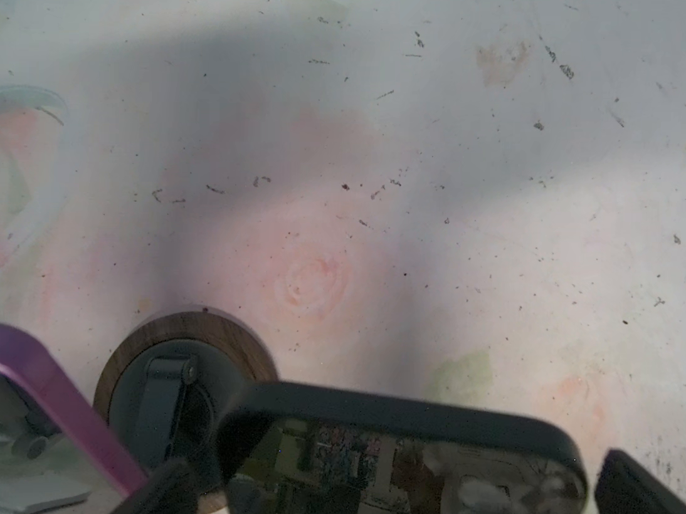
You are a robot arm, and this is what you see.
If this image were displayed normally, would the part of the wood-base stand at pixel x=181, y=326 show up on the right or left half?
left
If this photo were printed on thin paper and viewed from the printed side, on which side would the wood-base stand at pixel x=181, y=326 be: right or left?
left
